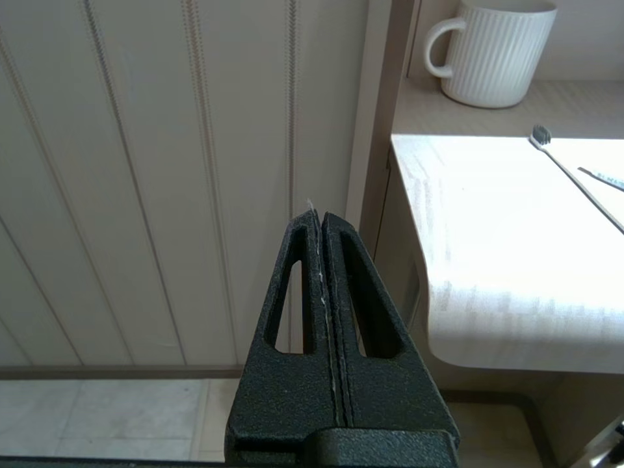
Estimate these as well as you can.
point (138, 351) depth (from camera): 0.913 m
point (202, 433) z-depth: 0.892 m
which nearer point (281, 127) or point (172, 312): point (281, 127)
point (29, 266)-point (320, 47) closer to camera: point (320, 47)
